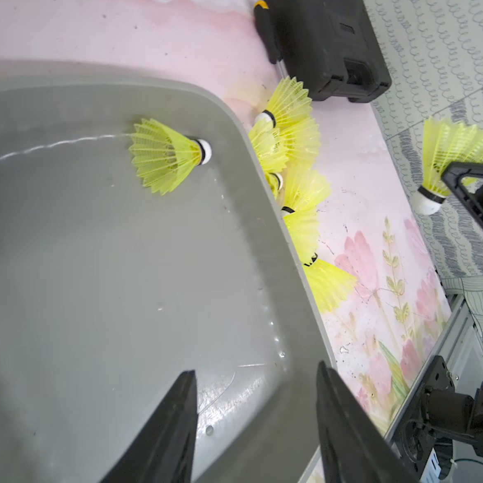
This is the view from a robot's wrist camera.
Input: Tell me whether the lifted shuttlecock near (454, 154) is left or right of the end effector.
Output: right
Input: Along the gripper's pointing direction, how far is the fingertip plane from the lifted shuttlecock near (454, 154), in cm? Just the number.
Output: 18.0
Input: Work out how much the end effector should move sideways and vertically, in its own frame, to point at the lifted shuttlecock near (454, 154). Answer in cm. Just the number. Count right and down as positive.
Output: 17.1, -3.5
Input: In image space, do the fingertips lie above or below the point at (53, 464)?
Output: above
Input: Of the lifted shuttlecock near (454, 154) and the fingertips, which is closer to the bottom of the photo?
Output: the fingertips
